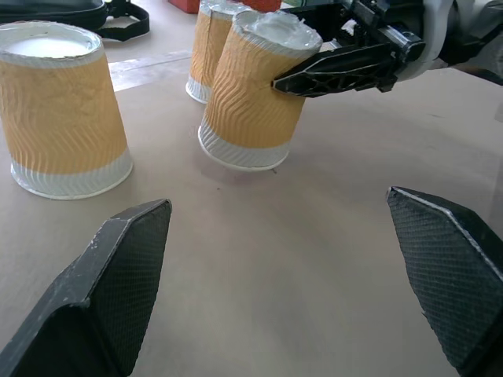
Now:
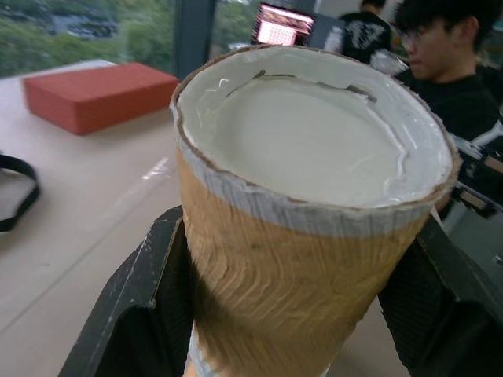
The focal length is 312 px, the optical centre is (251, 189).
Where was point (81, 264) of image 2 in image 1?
[158, 66]
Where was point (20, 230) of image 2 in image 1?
[127, 43]
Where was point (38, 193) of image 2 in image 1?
[146, 29]
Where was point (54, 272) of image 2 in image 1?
[139, 64]
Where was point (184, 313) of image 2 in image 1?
on the gripper
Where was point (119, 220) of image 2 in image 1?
hidden
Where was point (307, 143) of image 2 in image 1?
out of view
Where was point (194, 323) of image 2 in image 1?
on the gripper
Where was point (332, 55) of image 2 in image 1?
out of view
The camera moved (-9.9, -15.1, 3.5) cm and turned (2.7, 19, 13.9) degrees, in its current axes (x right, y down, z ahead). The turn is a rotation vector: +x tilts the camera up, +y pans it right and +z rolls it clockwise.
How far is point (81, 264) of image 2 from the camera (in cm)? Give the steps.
Match in image 1: (158, 66)
Lens distortion: small
Corrected for the turn = (158, 66) rotated by (-2.7, -19, -13.9) degrees = (-1, 105)
Disparity in y = 105 − 264 = -159 px
Pixels from centre = 105 − 189 = -84 px
Depth = (focal length × move down − pixels from centre × move ahead) / disparity = (312 × (-15.1) − (-84) × 3.5) / (-159) = (-4711.2 − (-294)) / (-159) = -4417.2 / (-159) = 27.8 cm
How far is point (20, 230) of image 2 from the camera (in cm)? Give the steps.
Match in image 1: (127, 43)
Lens distortion: small
Corrected for the turn = (127, 43) rotated by (-2.7, -19, -13.9) degrees = (-52, 83)
Disparity in y = 83 − 230 = -147 px
Pixels from centre = 83 − 189 = -106 px
Depth = (focal length × move down − pixels from centre × move ahead) / disparity = (312 × (-15.1) − (-106) × 3.5) / (-147) = (-4711.2 − (-371)) / (-147) = -4340.2 / (-147) = 29.5 cm
